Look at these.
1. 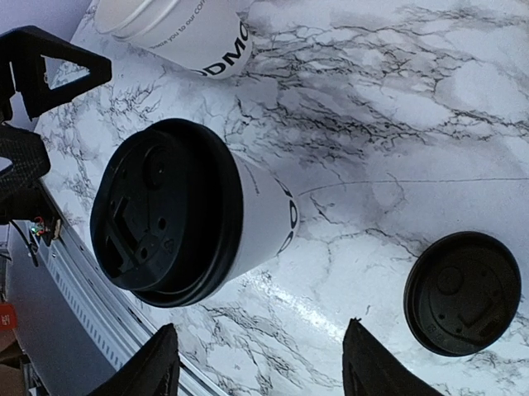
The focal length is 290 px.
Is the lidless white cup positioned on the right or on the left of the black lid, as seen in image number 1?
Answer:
Left.
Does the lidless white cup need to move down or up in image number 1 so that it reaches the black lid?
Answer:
Down.
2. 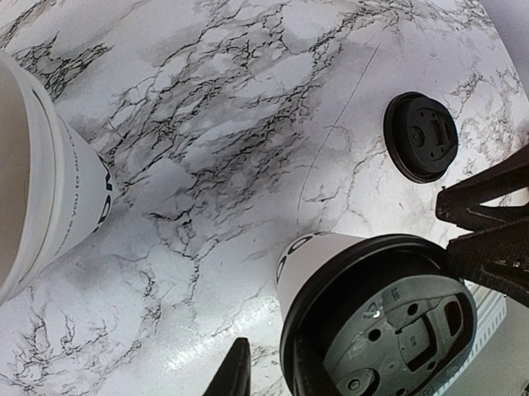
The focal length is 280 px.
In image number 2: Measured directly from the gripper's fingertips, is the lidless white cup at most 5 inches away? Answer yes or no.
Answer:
Yes.
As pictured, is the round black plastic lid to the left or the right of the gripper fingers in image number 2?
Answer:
Right.
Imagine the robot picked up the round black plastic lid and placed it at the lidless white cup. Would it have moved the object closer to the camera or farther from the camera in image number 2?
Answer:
Closer.
